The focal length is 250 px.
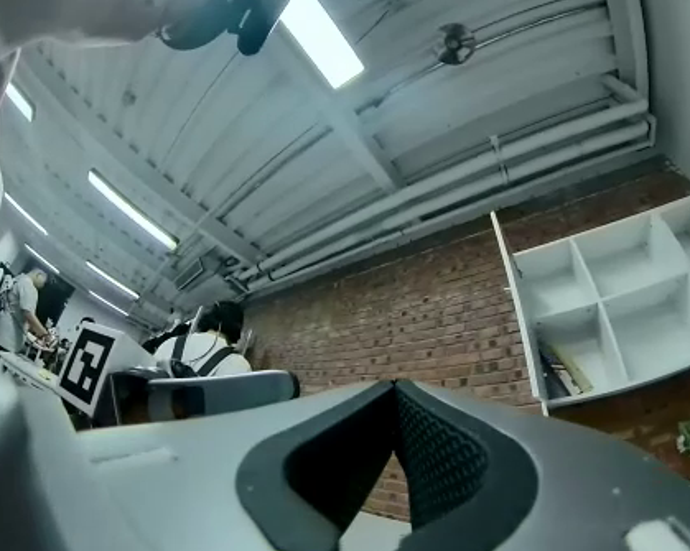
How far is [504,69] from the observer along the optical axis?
100.8cm

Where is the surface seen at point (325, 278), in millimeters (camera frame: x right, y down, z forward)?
(-192, 31, 2424)

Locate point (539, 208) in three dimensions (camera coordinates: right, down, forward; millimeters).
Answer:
(1223, -435, 1242)

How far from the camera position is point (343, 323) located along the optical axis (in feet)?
6.338

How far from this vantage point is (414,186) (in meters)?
1.460

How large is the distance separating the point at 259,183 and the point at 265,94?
2.656ft

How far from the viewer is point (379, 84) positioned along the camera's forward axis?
1295 millimetres

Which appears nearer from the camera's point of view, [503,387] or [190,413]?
[190,413]

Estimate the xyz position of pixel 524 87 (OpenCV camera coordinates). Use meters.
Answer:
(1.060, -1.191, 1.045)

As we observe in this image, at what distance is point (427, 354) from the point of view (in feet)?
4.350

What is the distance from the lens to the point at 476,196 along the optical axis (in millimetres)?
1431

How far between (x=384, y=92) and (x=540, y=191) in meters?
1.231

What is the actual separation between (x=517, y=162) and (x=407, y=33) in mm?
1004

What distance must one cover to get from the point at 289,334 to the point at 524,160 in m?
2.350

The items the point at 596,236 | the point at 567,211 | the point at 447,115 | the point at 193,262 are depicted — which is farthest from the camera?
the point at 193,262

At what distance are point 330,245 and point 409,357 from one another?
3.687ft

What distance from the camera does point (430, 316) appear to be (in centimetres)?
143.6

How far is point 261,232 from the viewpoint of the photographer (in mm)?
2714

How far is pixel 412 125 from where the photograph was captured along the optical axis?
1.478 metres

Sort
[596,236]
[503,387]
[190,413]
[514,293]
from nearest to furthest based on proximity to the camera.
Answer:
[190,413] < [514,293] < [596,236] < [503,387]

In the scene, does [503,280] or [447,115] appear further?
[447,115]

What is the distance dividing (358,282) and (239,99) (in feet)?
5.432

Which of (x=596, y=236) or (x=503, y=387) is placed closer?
(x=596, y=236)
